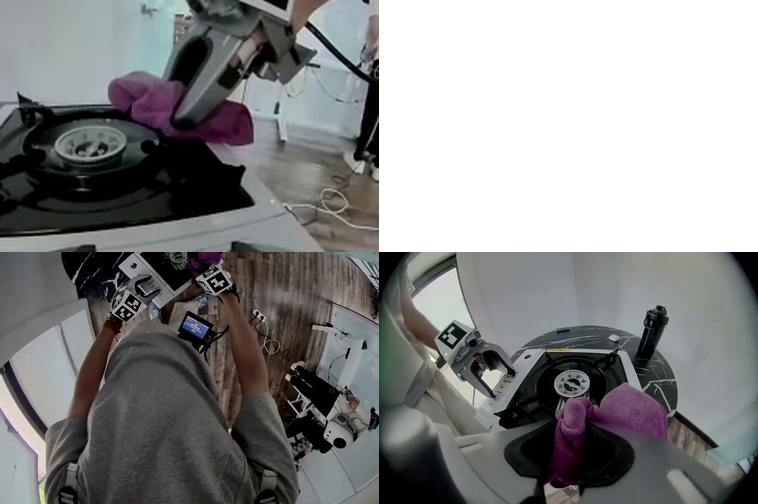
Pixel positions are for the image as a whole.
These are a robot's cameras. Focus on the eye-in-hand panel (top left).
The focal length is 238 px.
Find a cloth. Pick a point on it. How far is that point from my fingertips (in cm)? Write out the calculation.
Where the fingertips would meet: pixel (184, 238), depth: about 11.0 cm
Cloth: pixel (156, 105), depth: about 24.1 cm
Ahead = object depth - fingertip depth = 24.1 - 11.0 = 13.1 cm
Right of the fingertips: about -2.0 cm
Down from the fingertips: about -7.7 cm
Straight-line distance = sqrt(ahead^2 + right^2 + down^2) = sqrt(13.1^2 + (-2.0)^2 + (-7.7)^2) = 15.3 cm
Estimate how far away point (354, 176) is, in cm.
170.5
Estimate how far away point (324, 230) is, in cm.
120.8
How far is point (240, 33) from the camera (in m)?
0.19
